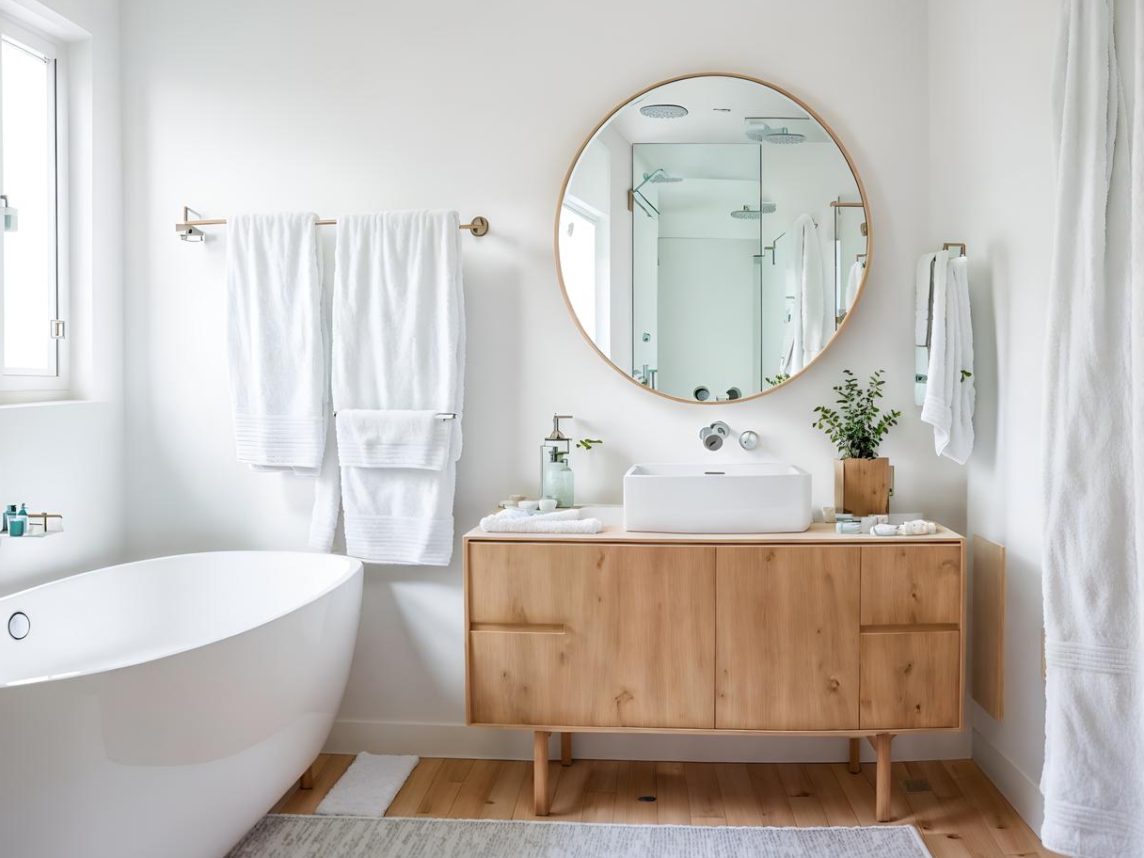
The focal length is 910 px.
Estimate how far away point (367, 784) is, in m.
2.58
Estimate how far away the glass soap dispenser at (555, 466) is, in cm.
269.3
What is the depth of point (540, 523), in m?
2.42
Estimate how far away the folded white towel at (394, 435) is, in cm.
268.2
